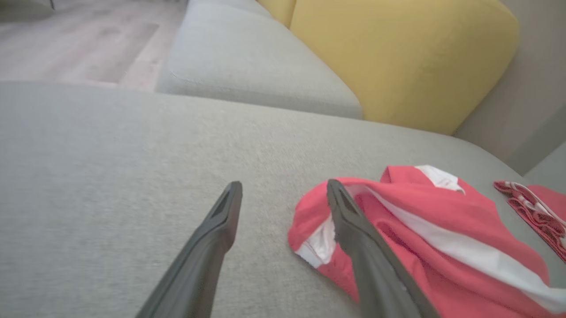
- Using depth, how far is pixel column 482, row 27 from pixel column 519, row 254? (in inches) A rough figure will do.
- 24 in.
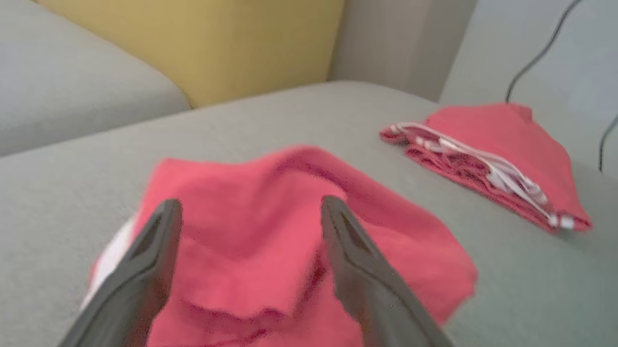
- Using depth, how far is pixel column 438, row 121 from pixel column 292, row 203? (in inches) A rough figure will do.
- 15 in.
